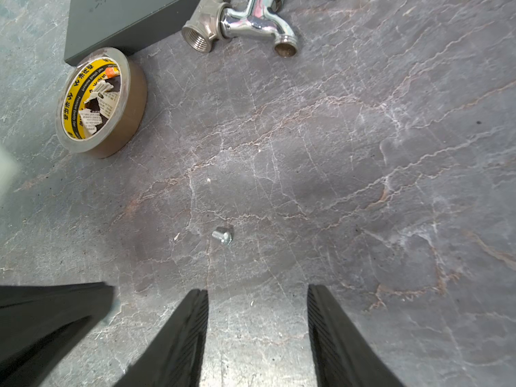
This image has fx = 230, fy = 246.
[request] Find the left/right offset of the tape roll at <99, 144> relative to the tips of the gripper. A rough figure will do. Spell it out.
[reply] six inches to the left
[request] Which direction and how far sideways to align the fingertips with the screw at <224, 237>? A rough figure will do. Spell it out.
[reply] one inch to the left
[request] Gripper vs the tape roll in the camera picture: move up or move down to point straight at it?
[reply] up
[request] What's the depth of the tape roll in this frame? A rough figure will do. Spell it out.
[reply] eight inches
